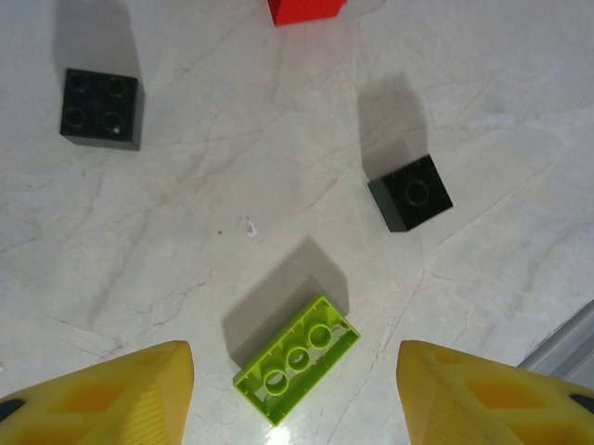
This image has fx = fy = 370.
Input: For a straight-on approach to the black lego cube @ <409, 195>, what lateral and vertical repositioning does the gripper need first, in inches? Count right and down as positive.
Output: (2.4, -0.1)
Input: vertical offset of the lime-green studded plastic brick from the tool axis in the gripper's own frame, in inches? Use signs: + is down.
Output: 3.2
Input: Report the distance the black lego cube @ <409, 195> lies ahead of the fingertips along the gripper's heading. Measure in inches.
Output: 4.4
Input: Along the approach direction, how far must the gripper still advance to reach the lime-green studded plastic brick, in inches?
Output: 2.6
